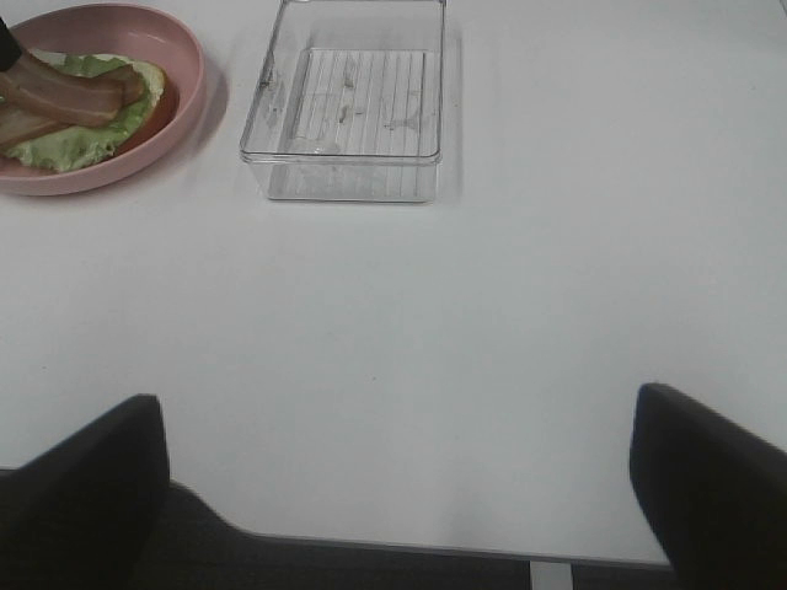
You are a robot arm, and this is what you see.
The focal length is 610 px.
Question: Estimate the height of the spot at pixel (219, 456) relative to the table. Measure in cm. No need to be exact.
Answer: 0 cm

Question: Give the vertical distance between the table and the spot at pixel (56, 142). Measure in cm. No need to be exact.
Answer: 3 cm

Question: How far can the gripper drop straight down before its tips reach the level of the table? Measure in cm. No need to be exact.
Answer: 21 cm

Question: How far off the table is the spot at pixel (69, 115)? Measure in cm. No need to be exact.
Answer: 3 cm

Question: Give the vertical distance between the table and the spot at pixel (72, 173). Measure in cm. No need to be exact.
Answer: 3 cm

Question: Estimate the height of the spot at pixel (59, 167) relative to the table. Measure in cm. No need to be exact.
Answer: 2 cm

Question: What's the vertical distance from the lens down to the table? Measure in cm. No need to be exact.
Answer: 33 cm

